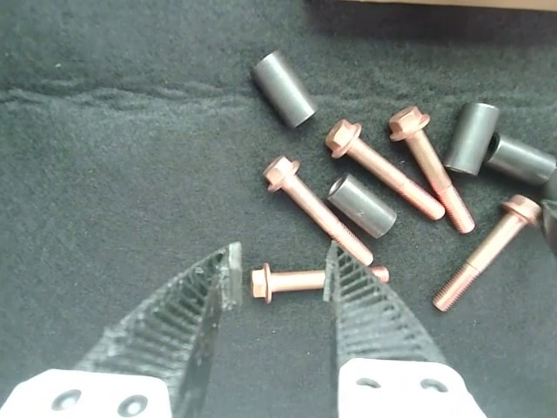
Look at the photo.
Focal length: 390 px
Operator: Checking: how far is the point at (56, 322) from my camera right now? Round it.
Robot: 20 cm
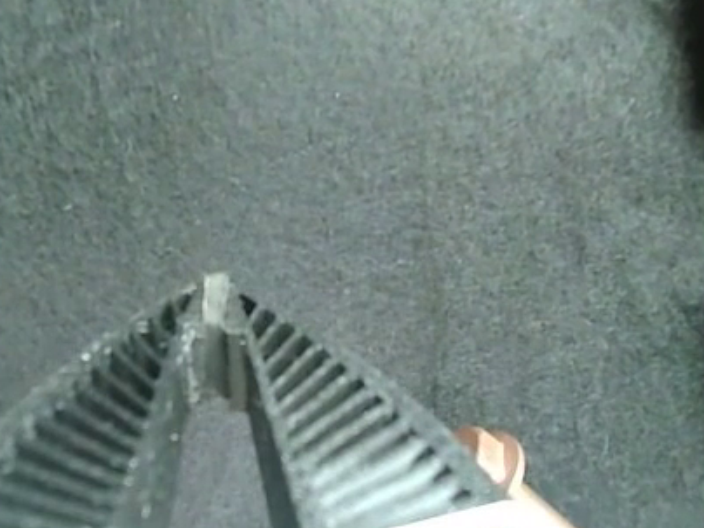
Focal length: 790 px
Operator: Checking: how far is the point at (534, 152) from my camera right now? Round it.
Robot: 16 cm
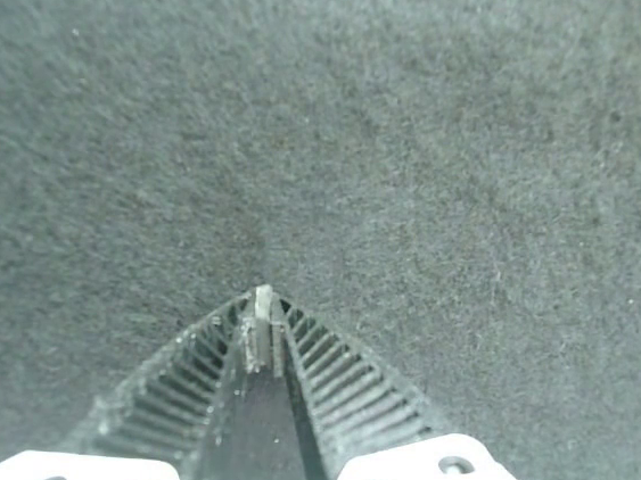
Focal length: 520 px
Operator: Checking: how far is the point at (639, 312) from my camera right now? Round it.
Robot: 14 cm
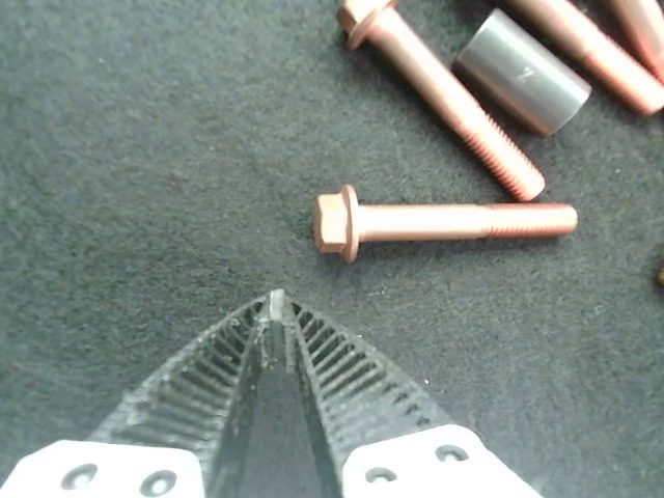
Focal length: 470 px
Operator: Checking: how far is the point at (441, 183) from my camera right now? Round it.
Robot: 13 cm
